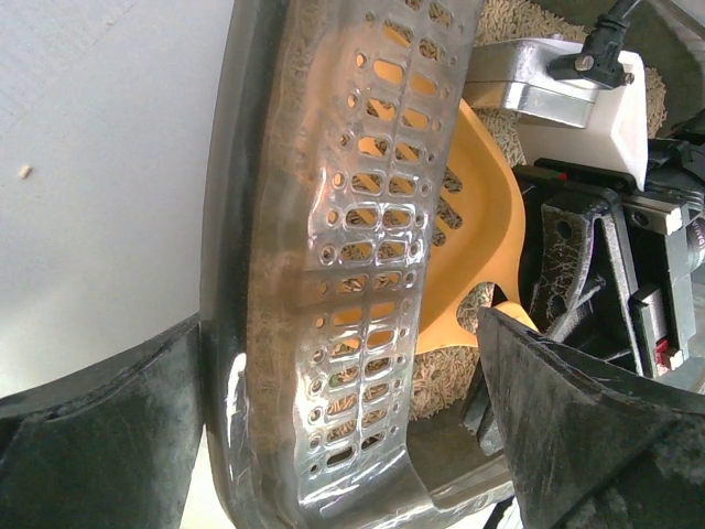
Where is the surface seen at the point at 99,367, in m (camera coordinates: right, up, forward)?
(-0.057, -0.023, 0.094)

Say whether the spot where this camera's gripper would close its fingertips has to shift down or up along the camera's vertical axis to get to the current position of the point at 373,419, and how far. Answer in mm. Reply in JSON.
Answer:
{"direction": "down", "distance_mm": 26}

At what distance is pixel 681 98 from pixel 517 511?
1.321 ft

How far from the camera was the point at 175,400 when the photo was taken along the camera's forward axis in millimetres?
109

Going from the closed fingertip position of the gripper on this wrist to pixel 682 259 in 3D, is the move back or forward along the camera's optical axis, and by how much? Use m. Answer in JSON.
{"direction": "forward", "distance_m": 0.020}

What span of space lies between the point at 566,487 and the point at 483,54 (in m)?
0.136

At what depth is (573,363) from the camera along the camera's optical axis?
9.3cm

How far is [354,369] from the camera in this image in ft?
0.377

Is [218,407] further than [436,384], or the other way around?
[436,384]

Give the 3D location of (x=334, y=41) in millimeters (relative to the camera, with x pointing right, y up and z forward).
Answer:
(-5, 47, 90)

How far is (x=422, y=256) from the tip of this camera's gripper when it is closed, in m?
0.043

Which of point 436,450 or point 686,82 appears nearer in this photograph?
point 436,450

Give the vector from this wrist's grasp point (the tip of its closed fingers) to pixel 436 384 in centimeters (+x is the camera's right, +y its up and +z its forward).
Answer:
(5.1, -5.2, 10.6)

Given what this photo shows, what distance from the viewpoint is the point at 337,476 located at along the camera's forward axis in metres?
0.121

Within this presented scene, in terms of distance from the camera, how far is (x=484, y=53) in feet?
0.493

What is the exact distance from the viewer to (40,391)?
0.080m

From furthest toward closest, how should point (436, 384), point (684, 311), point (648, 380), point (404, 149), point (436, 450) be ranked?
point (436, 384) → point (436, 450) → point (684, 311) → point (404, 149) → point (648, 380)

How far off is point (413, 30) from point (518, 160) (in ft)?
0.553

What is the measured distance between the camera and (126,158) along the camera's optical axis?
0.144m

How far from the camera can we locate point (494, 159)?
0.488 ft

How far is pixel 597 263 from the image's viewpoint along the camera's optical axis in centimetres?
16.7

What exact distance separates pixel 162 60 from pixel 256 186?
3.41 inches

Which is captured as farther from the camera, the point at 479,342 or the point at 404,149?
the point at 479,342

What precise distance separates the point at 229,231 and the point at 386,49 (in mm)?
54

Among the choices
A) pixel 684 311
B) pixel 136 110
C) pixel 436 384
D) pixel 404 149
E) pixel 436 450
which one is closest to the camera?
pixel 404 149

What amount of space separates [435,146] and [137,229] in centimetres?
10.9

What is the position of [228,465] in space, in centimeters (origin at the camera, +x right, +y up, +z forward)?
(-3.1, -4.9, 10.5)
